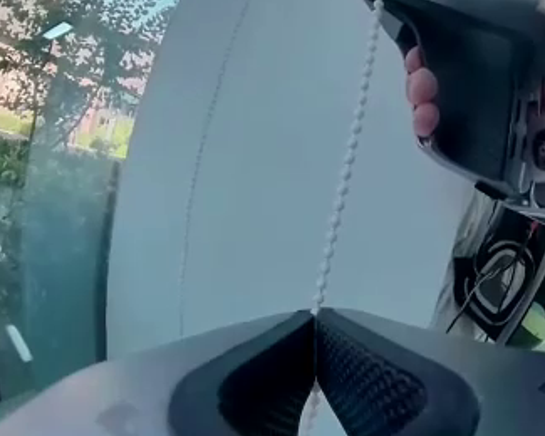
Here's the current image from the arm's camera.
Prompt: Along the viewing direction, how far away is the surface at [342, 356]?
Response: That's 83 mm.

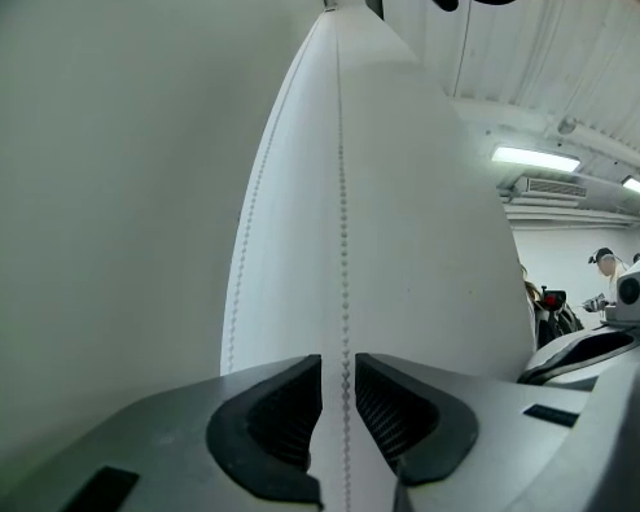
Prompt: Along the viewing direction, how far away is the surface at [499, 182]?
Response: That's 1822 mm.

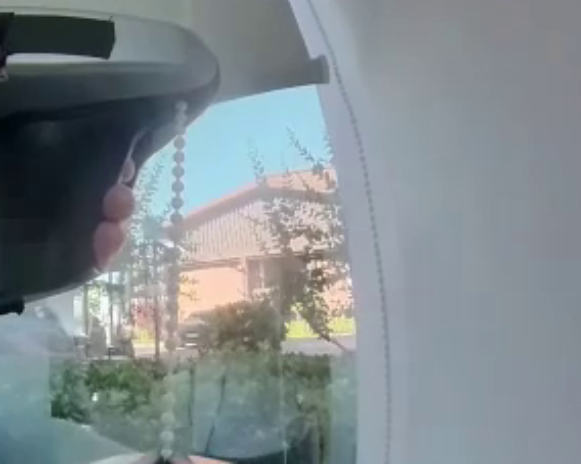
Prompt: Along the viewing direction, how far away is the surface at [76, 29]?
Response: That's 95 mm.

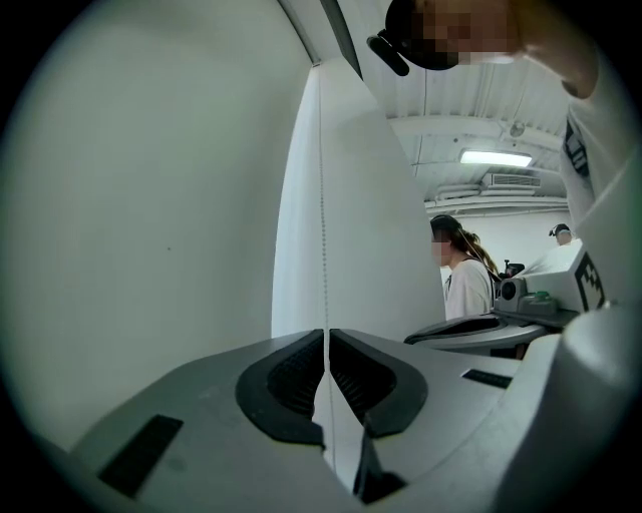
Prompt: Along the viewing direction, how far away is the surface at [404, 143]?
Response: That's 1371 mm.

